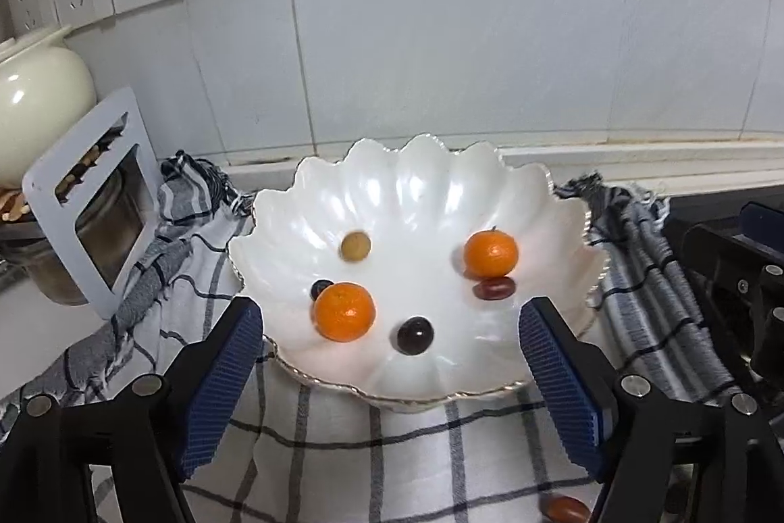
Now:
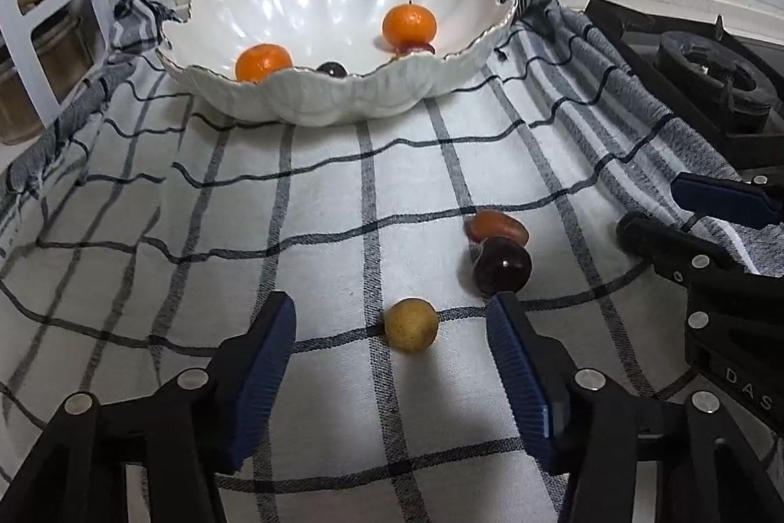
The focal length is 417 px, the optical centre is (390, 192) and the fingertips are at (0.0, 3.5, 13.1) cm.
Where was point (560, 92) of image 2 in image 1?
[633, 342]
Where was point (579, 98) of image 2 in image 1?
[649, 343]
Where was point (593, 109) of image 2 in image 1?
[660, 354]
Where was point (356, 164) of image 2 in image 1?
[444, 436]
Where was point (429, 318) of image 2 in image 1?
out of view
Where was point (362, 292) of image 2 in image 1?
out of view
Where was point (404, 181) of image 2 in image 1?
[490, 459]
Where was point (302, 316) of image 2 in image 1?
out of view
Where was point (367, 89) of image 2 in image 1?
[459, 377]
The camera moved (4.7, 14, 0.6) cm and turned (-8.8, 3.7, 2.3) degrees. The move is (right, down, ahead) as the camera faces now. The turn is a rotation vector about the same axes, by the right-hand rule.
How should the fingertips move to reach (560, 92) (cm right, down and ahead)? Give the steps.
Match in image 1: (633, 342)
Lens distortion: too large to triangulate
Depth ≈ 28.5 cm
Right of the camera ≈ 12.6 cm
Down from the camera ≈ -7.4 cm
Offset = (right, down, depth) - fingertips = (12.6, -7.4, 28.5) - (0.0, 3.5, 13.1) = (12.6, -10.9, 15.4) cm
Between the fingers? no
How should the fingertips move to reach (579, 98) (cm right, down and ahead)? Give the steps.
Match in image 1: (649, 343)
Lens distortion: too large to triangulate
Depth ≈ 29.2 cm
Right of the camera ≈ 14.6 cm
Down from the camera ≈ -7.2 cm
Offset = (right, down, depth) - fingertips = (14.6, -7.2, 29.2) - (0.0, 3.5, 13.1) = (14.6, -10.7, 16.1) cm
Between the fingers? no
